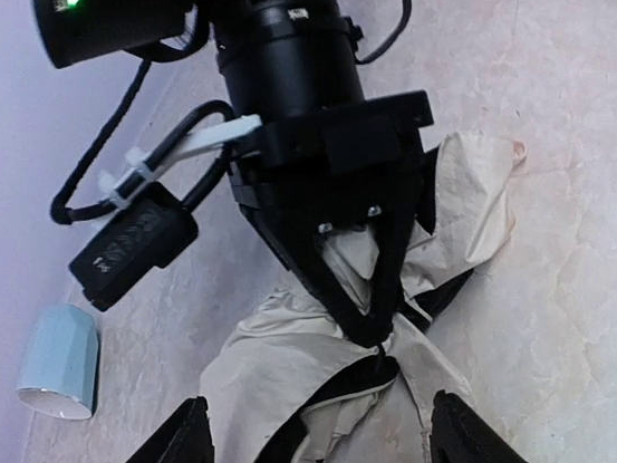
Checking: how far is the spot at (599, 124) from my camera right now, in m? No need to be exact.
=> Roughly 0.18 meters
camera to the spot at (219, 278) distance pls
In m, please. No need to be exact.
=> Roughly 0.31 meters
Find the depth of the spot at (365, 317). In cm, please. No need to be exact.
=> Roughly 16 centimeters
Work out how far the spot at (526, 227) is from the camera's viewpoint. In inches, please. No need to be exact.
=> Roughly 7 inches
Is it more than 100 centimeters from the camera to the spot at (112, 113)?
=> No
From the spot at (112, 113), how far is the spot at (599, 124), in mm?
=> Roughly 707 millimeters
